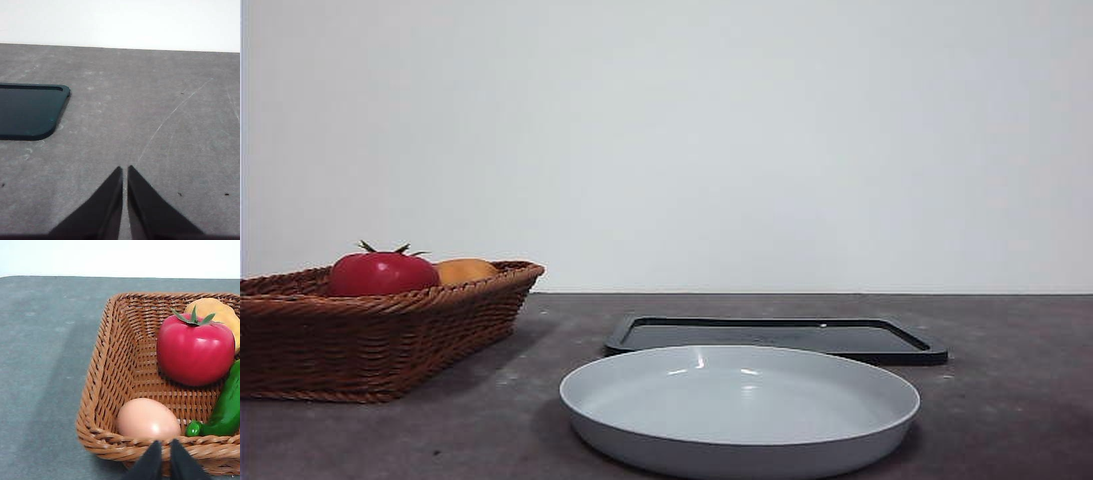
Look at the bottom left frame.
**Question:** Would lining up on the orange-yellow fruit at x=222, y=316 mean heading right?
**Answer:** Yes

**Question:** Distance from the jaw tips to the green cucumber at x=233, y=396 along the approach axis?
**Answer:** The green cucumber at x=233, y=396: 158 mm.

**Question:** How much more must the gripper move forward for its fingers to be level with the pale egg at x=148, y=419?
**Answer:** 114 mm.

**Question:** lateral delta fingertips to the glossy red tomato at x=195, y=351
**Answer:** From here, 28 mm to the right.

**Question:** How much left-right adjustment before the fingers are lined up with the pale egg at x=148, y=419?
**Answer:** 15 mm to the left to line up with the pale egg at x=148, y=419.

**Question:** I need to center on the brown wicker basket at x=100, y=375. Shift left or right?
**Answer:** Left, that's it.

